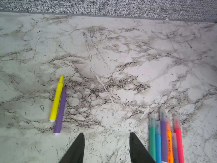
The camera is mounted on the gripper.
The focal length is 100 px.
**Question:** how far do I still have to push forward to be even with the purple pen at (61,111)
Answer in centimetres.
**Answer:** 12.8 cm

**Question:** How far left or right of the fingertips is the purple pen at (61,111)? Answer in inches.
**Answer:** 4.5 in left

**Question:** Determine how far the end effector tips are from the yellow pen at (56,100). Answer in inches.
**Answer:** 8.1 in

